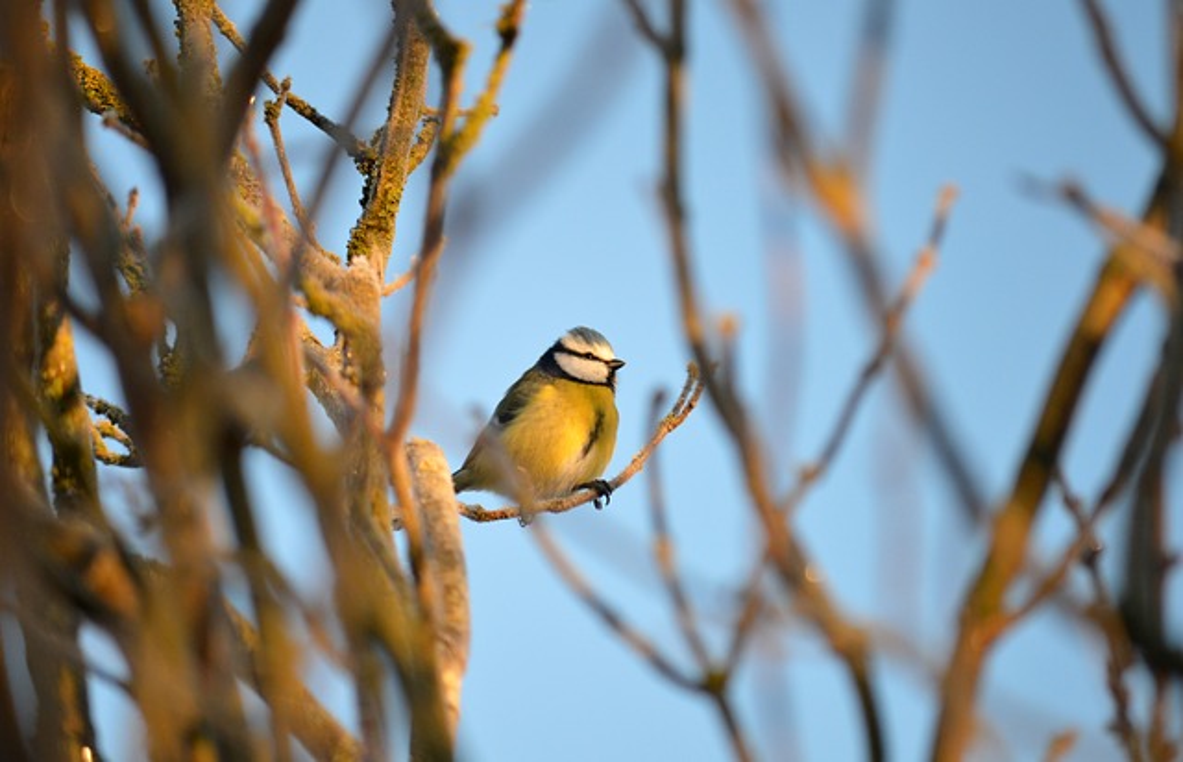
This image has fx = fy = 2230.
Q1. Checking: how far is the spot at (165, 437) from my camera right now?
A1. 418 millimeters.

Q2. Measure the spot at (165, 426) to the bird near (551, 426), straight line.
A2. 535 millimeters.

Q3. If I drew a straight line from the spot at (853, 648) to the spot at (207, 252), how long would it be?
A3. 142 millimeters.

Q4. Which one is more in the foreground, the spot at (165, 426) or the bird near (551, 426)?
A4. The spot at (165, 426).

Q5. Give me the range from the camera to the spot at (853, 648).
A5. 418 millimeters.

Q6. Let me know the depth of the spot at (207, 252).
A6. 418 millimeters.

